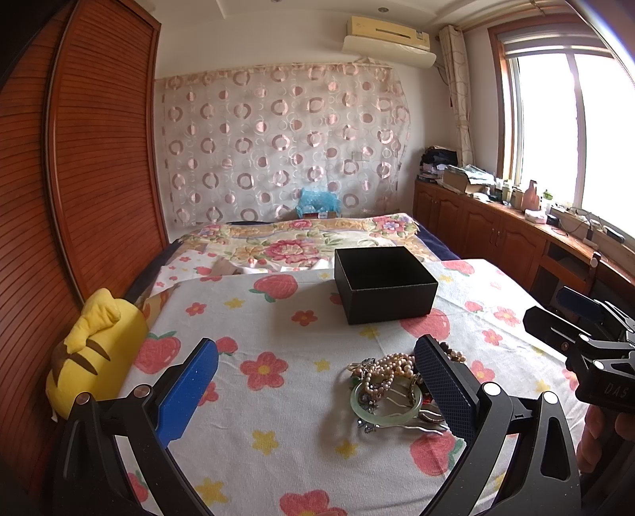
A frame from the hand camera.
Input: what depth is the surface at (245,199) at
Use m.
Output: 2.066 metres, roughly.
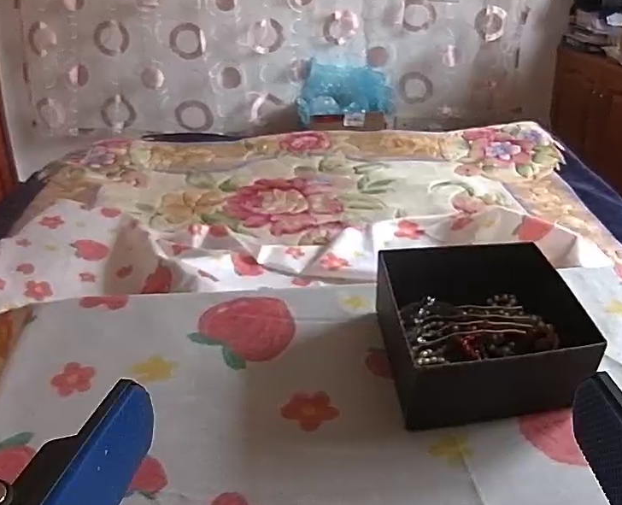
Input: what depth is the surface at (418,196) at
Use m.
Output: 1.219 metres, roughly.
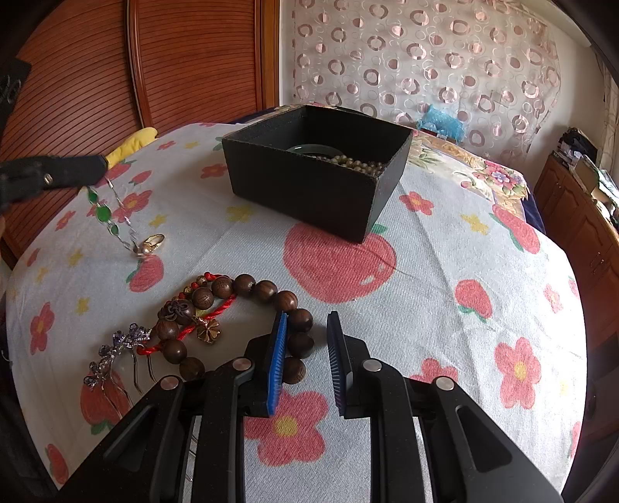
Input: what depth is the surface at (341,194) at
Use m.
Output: 0.145 metres, roughly.
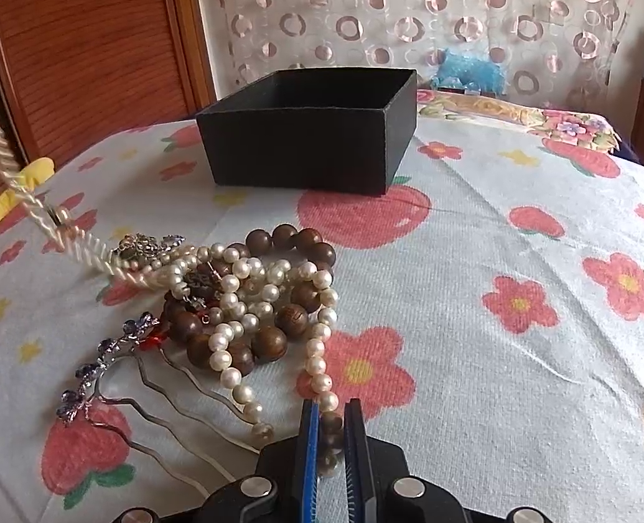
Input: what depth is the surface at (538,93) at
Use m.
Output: 1.665 metres, roughly.
